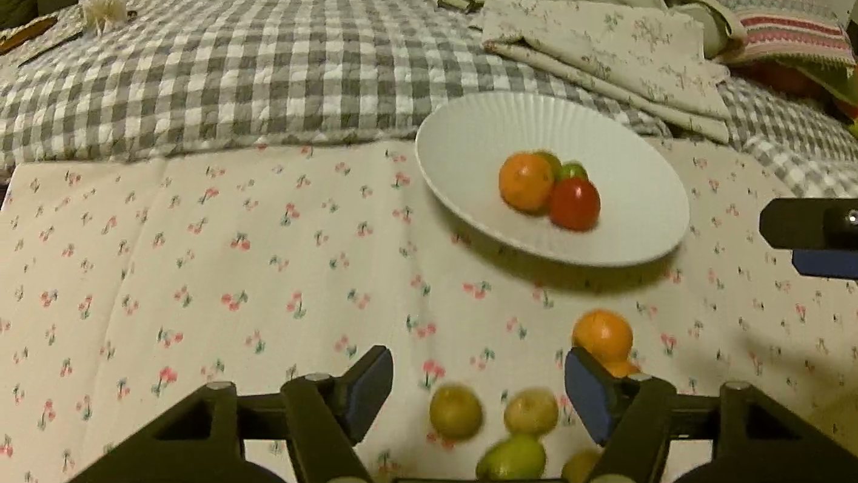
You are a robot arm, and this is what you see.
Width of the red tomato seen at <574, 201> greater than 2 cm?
yes

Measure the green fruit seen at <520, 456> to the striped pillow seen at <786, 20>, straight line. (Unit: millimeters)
715

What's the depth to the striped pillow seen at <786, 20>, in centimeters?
51.0

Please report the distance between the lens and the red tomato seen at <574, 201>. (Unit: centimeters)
30.4

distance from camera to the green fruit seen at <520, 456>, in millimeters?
185

